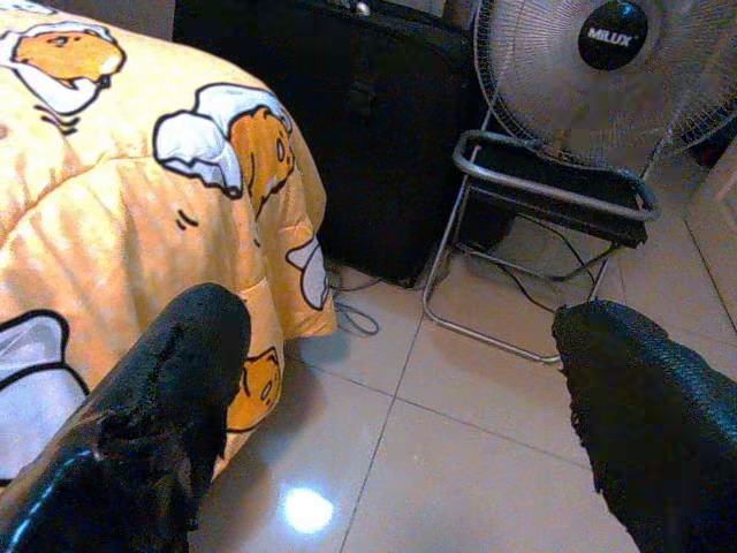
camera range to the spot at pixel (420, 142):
93.3 cm
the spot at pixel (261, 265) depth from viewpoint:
59.2 cm
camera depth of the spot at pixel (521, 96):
81.8 cm
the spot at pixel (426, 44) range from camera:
84.2 cm
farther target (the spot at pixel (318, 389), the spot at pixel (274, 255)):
The spot at pixel (318, 389)
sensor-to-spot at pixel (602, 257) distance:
100.3 cm
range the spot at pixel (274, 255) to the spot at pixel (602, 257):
72.0 cm
